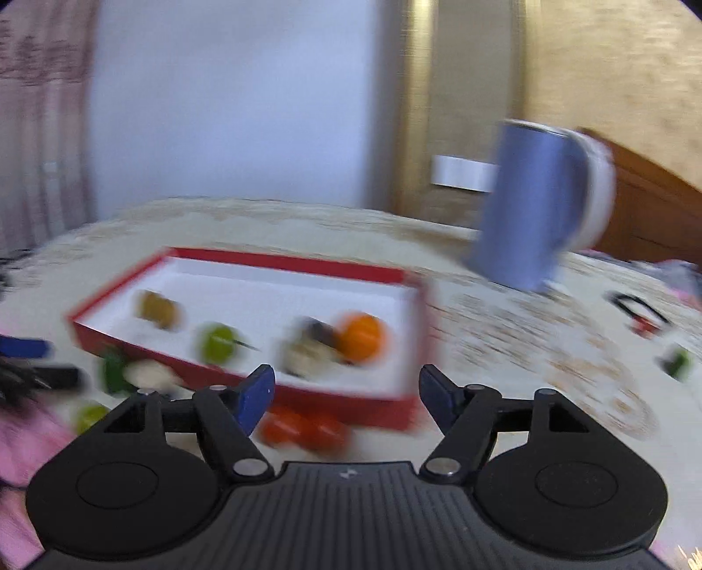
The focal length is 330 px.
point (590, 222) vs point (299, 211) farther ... point (299, 211)
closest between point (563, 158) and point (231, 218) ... point (563, 158)
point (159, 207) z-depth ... 69.0 cm
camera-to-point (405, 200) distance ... 90.7 cm
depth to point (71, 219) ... 96.3 cm
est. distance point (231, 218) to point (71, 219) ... 98.3 cm
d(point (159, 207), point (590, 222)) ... 85.6 cm
